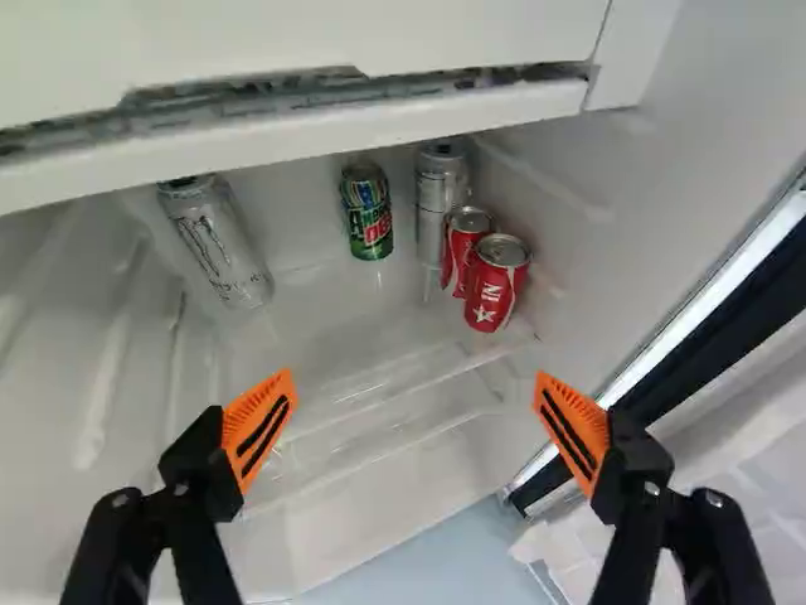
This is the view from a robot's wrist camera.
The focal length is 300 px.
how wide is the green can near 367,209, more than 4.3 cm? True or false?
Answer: true
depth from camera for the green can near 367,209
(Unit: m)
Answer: 0.383 m
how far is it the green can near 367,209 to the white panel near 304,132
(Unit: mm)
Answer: 263 mm
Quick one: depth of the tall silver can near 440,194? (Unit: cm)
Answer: 34.8 cm
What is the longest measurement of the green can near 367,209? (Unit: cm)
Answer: 12.6 cm
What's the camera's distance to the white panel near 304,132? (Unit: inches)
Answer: 5.0 in
